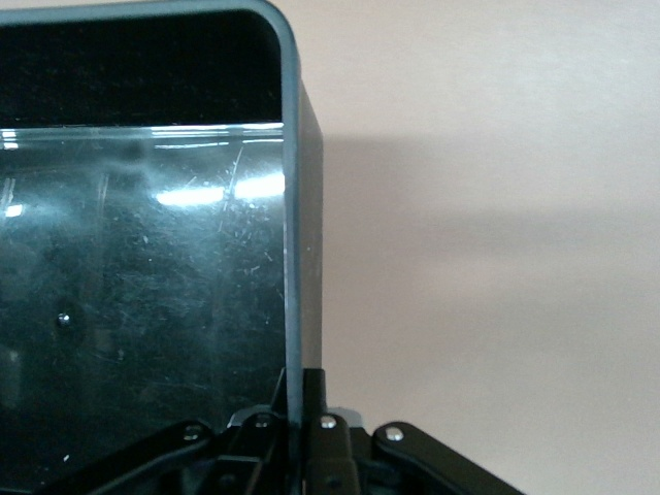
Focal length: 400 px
1. Is the camera closer to the spot at pixel column 391, row 116 than to the box at column 300, row 259? True or false?
false
2. Need to know the nearer one: the spot at pixel column 146, row 118 or the spot at pixel column 427, row 441.
the spot at pixel column 427, row 441
3. The spot at pixel column 410, row 80 — depth? Report lengths in cm.
26.1 cm
4. Is the spot at pixel column 26, row 162 in excess of 30 cm from the lens? True or false?
false
5. 40 cm: is the spot at pixel column 488, row 326 farther than that from the camera? True or false?
false
6. Compute the depth of the spot at pixel column 140, row 79 in camera coordinates. Report lengths in cm.
16.0 cm
